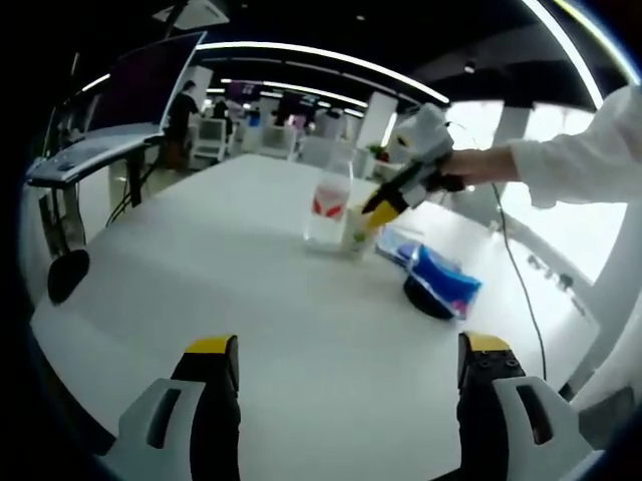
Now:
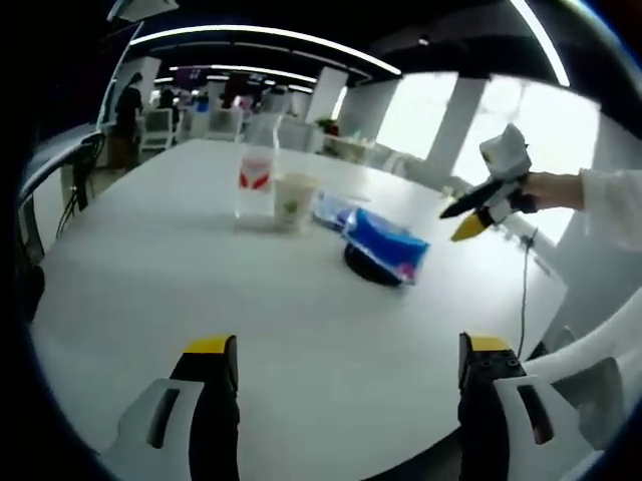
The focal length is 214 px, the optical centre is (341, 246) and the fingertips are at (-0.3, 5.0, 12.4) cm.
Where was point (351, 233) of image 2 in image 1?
[414, 269]
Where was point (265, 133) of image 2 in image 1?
[338, 164]
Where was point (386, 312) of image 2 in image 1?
[434, 344]
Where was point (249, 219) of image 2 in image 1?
[316, 244]
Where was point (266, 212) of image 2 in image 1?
[335, 239]
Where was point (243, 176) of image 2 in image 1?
[317, 203]
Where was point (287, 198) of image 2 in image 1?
[357, 229]
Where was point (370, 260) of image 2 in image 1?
[429, 294]
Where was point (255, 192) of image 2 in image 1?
[327, 220]
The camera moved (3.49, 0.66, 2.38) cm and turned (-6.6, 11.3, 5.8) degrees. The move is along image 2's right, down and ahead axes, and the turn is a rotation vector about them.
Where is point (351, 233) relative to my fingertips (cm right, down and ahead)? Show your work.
Same point in image 1: (414, 269)
Lens distortion: too large to triangulate
Estimated depth ~ 31.5 cm
Right of the camera = (x - centre x) * depth / focal length = (351 - 341) * 31.5 / 214 = 1.5 cm
Down from the camera = (y - centre y) * depth / focal length = (233 - 246) * 31.5 / 214 = -1.9 cm
From the fingertips = (right, down, depth) - fingertips = (1.5, -1.9, 31.5) - (-0.3, 5.0, 12.4) = (1.8, -6.9, 19.1) cm
Between the fingers? no
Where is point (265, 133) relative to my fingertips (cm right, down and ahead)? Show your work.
Same point in image 1: (338, 164)
Lens distortion: too large to triangulate
Estimated depth ~ 25.5 cm
Right of the camera ~ -10.7 cm
Down from the camera ~ -15.8 cm
From the fingertips = (right, down, depth) - fingertips = (-10.7, -15.8, 25.5) - (-0.3, 5.0, 12.4) = (-10.4, -20.8, 13.1) cm
Between the fingers? no
